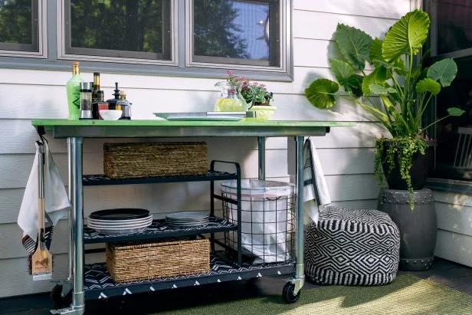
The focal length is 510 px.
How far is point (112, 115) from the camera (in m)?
2.252
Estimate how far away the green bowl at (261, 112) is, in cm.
285.8
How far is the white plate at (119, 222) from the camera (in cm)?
235.0
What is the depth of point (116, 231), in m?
2.346
